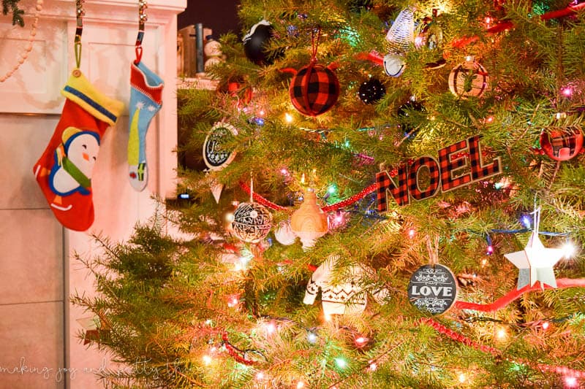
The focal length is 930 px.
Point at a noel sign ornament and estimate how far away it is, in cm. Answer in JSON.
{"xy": [437, 174], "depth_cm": 139.8}
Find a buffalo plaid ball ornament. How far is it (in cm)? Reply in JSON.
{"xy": [314, 85], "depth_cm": 159.9}
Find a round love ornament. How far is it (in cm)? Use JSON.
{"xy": [433, 289], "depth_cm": 143.9}
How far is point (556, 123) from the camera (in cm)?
131.3
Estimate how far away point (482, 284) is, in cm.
171.0
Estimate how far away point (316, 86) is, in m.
1.599
